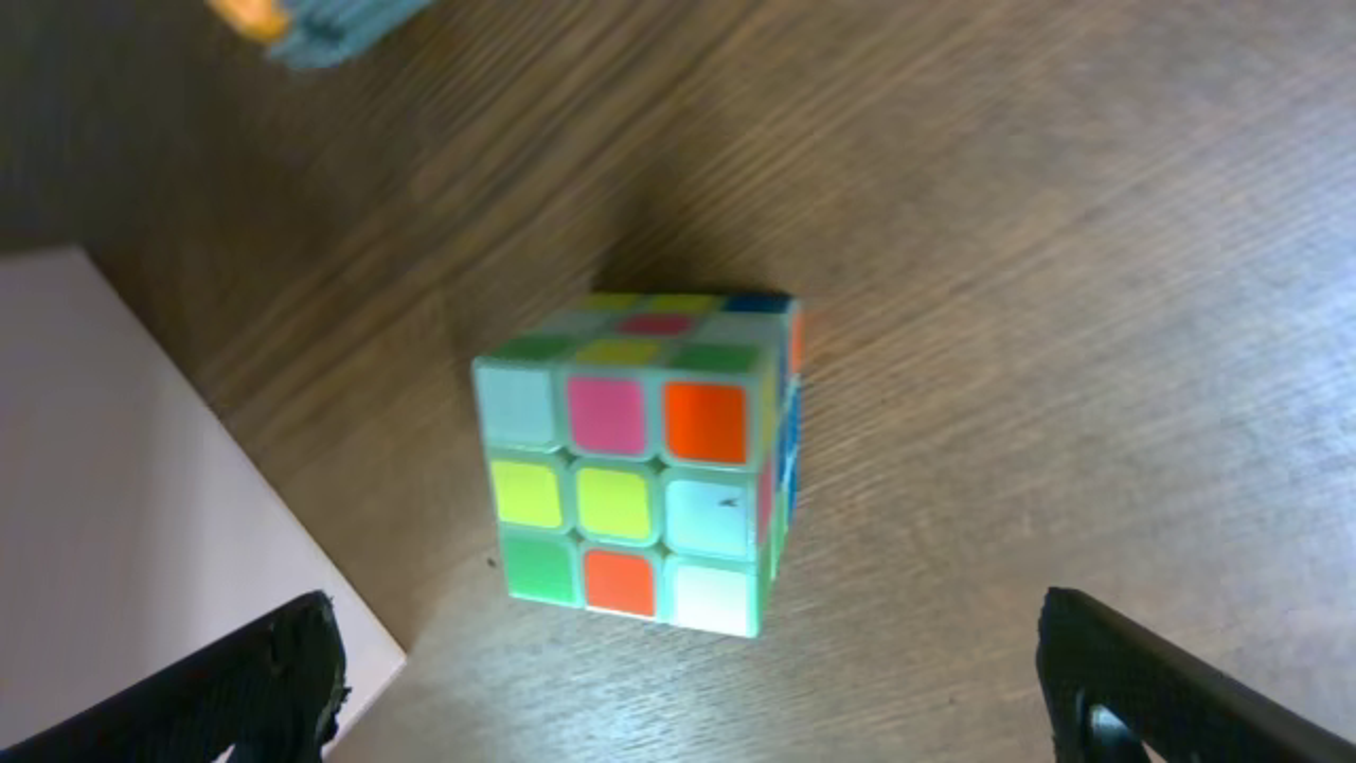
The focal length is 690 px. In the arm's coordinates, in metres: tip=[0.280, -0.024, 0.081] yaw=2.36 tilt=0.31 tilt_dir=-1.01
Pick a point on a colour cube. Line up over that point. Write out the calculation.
Colour cube: at (638, 399)
Where the gripper would land: (728, 507)
Error right in the picture ≈ -0.018 m
Error up in the picture ≈ 0.019 m
Picture right, in the arm's axes = (cos(yaw), sin(yaw)) = (cos(2.36), sin(2.36)) = (-0.710, 0.704)
Picture up, in the arm's axes = (-sin(yaw), cos(yaw)) = (-0.704, -0.710)
Move = error right × picture right + error up × picture up = -0.018 × (-0.710, 0.704) + 0.019 × (-0.704, -0.710) = (-0.001, -0.026) m
Goal = tip + move = (0.280, -0.024) + (-0.001, -0.026) = (0.279, -0.050) m
Length of the move = √((-0.001)² + (-0.026)²) = 0.026 m
Already lined up (within 0.02 m)? 0.026 ≥ 0.02, so no
